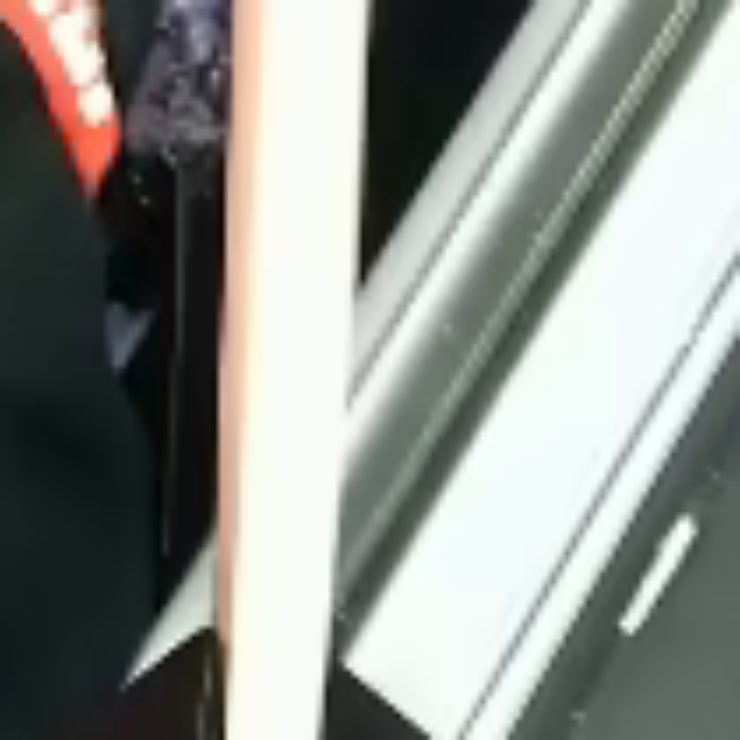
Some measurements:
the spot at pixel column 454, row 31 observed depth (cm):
41.9
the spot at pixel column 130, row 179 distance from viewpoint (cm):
37.5
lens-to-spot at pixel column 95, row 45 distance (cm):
34.4
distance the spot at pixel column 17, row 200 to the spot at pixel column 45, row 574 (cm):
7.6
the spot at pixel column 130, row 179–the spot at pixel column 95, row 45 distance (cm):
3.9
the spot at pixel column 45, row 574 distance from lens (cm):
34.2
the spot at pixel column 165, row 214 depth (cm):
37.6
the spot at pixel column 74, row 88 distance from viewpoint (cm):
34.2
